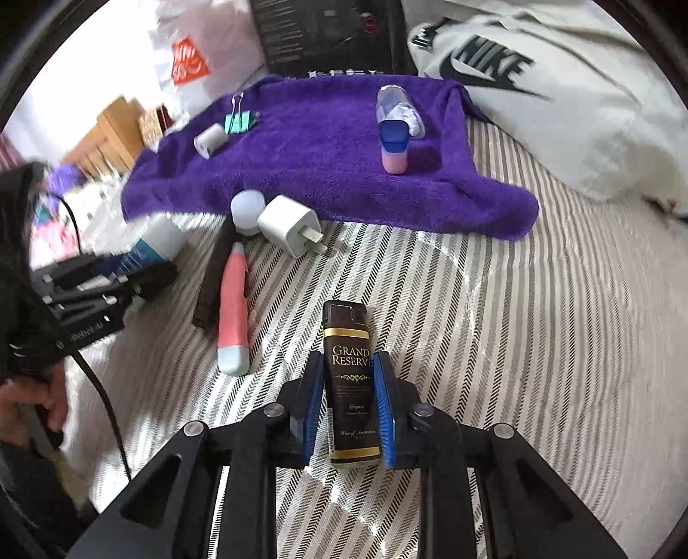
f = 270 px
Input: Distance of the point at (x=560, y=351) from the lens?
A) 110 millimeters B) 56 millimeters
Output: A
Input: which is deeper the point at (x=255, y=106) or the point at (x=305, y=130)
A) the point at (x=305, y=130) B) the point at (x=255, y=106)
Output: B
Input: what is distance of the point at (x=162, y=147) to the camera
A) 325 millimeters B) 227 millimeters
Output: B
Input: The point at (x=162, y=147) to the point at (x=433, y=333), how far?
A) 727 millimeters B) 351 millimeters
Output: B
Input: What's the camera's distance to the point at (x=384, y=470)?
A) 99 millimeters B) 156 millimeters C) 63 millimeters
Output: A
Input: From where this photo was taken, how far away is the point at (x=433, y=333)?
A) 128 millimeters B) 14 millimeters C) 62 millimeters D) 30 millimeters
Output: A
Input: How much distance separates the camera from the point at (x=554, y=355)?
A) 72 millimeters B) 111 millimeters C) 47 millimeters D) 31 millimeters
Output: B
